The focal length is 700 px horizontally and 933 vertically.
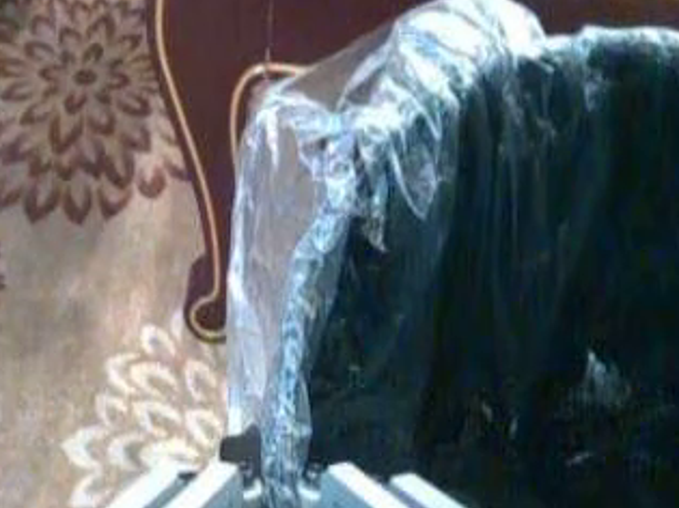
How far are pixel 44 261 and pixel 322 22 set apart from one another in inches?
20.12

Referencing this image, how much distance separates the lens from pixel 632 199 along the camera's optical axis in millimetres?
246

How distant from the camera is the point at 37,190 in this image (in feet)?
3.335

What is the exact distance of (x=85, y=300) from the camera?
0.915 m

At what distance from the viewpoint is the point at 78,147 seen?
108.2 cm

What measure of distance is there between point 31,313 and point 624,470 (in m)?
0.800

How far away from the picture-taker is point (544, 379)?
26.1cm

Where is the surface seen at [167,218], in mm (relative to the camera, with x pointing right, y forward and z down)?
(-259, 1024, -41)

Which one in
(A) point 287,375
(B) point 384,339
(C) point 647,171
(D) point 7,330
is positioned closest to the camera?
(A) point 287,375

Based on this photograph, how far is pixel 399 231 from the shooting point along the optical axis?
0.208m

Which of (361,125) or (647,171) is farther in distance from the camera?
(647,171)

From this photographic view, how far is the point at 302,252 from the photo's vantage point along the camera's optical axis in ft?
0.627

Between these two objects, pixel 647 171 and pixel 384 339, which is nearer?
pixel 384 339

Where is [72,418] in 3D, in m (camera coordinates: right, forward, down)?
(-0.321, 0.812, 0.149)

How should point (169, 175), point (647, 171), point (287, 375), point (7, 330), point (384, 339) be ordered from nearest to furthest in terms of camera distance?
1. point (287, 375)
2. point (384, 339)
3. point (647, 171)
4. point (7, 330)
5. point (169, 175)

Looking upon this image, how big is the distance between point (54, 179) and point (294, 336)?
3.154ft

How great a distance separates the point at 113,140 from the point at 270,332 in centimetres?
97.3

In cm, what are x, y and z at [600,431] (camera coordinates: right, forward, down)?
(9.2, 27.0, 4.7)

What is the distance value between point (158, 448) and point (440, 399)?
62.7 cm

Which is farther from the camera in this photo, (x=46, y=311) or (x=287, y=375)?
(x=46, y=311)

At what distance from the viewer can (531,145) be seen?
23.0cm

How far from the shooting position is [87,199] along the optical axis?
102.4 cm

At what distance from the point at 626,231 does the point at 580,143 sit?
3.1 centimetres
